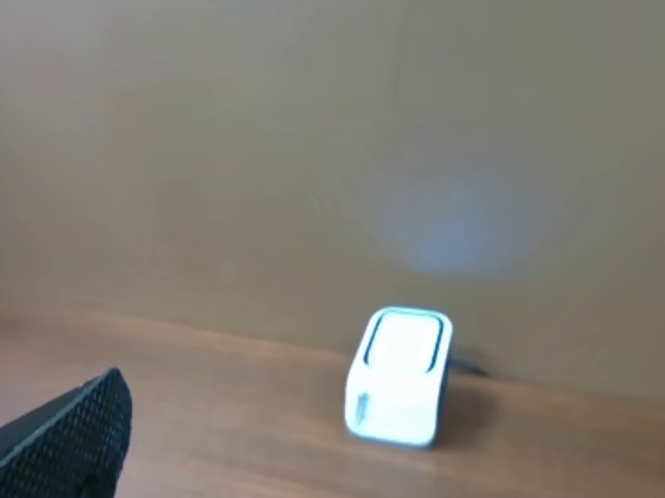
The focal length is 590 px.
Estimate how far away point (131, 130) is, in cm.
75.7
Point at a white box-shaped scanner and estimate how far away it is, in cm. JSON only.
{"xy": [396, 376], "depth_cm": 55.5}
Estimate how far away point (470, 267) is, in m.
0.662
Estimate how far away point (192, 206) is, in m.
0.753
